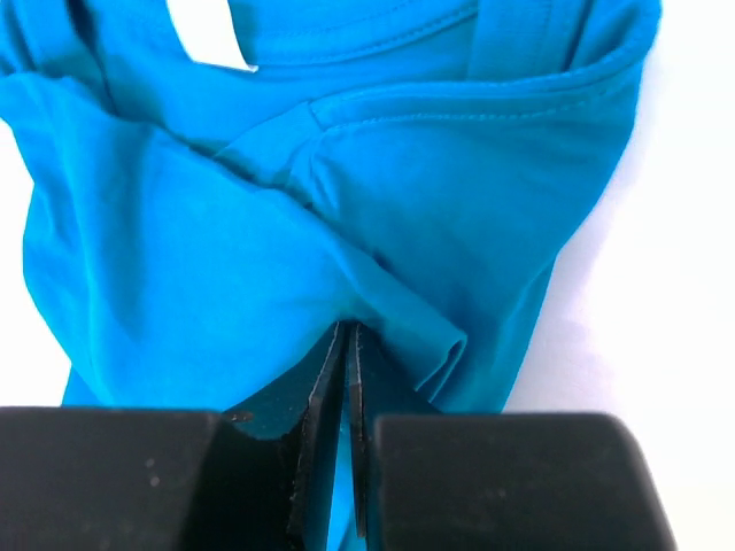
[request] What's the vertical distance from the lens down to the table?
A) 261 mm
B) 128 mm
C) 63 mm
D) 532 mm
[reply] B
